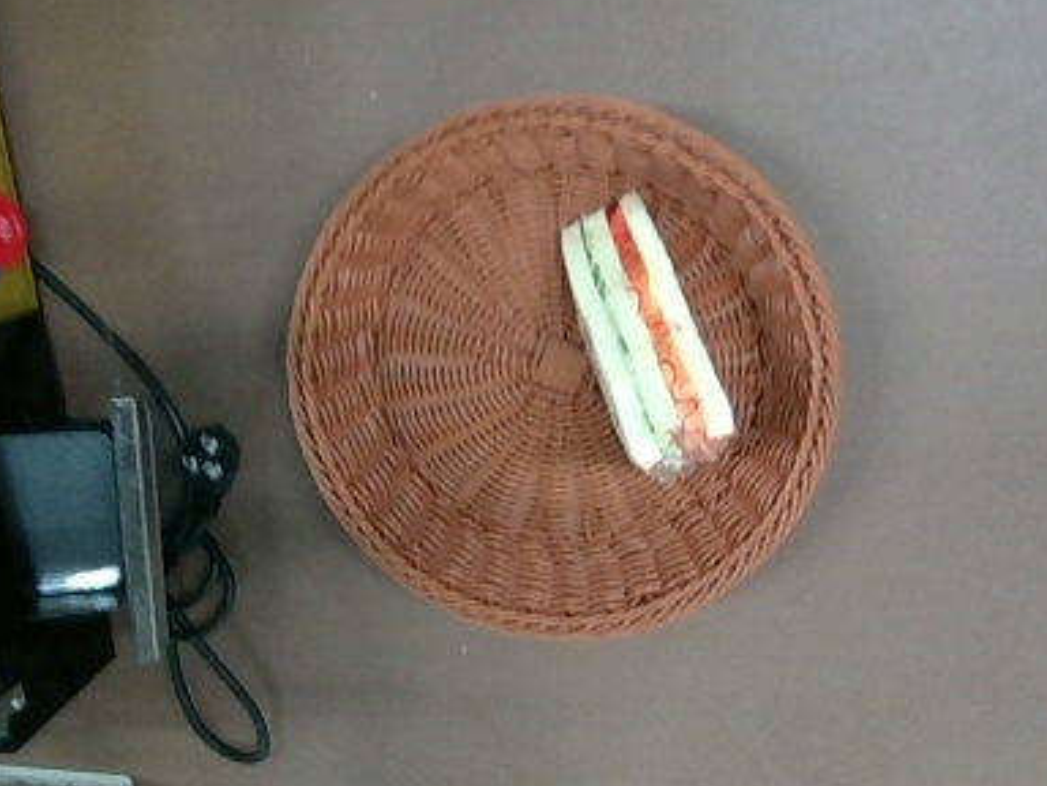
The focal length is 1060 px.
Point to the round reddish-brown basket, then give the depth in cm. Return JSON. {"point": [421, 448], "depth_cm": 61.0}
